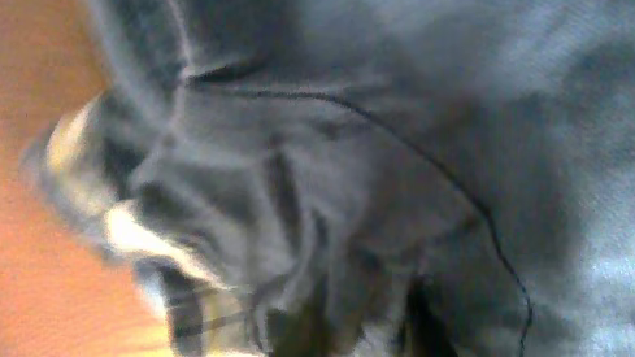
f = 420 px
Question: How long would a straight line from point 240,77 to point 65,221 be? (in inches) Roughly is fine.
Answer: 3

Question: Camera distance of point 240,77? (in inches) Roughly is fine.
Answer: 4

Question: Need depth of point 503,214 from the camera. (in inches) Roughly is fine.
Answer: 3

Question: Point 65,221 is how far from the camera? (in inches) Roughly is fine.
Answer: 5

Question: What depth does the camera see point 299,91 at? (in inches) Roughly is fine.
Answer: 4

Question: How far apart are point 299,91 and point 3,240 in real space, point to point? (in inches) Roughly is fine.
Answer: 5

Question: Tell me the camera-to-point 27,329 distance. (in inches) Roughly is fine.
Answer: 7

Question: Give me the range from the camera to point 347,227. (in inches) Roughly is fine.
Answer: 4

